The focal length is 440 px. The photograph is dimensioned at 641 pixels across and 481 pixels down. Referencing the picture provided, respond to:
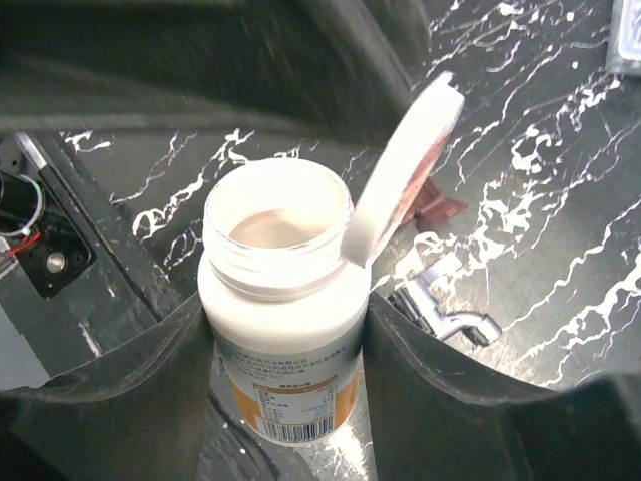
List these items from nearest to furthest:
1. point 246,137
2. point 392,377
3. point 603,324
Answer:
point 392,377 < point 603,324 < point 246,137

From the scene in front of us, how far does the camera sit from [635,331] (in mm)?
360

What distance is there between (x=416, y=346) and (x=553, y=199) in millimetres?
347

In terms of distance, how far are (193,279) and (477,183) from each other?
0.905ft

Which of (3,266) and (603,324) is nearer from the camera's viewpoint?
(603,324)

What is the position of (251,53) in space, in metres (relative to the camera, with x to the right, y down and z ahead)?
(-0.010, -0.028, 0.065)

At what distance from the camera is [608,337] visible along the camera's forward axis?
1.185ft

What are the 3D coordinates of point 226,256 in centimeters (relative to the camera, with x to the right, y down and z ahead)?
(-2.2, 0.4, 10.2)

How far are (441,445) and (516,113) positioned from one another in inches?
15.83

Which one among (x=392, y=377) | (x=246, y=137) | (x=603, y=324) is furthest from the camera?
(x=246, y=137)

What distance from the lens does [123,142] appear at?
17.65 inches

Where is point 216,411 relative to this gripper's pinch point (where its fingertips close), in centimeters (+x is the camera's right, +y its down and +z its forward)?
(-8.4, 13.6, 24.2)

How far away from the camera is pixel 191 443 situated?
3.87 inches

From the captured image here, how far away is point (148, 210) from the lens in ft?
1.411

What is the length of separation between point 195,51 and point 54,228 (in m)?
0.449

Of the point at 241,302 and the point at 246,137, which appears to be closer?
the point at 241,302

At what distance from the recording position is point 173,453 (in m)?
0.084

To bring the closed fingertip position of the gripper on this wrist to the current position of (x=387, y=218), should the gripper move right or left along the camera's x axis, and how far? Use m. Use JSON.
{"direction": "right", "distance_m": 0.024}

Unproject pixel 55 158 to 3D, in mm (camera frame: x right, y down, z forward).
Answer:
(-290, -90, 456)

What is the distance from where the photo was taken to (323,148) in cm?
42.0

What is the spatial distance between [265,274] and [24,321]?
442 mm

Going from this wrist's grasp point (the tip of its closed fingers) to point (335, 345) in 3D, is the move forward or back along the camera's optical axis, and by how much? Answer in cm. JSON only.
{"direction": "back", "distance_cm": 3.1}

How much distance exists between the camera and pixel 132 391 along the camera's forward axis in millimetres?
65

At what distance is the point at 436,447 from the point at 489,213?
0.354 meters

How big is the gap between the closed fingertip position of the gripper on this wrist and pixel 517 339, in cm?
28.7

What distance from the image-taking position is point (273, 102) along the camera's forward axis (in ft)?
0.240

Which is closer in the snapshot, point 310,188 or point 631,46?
point 310,188
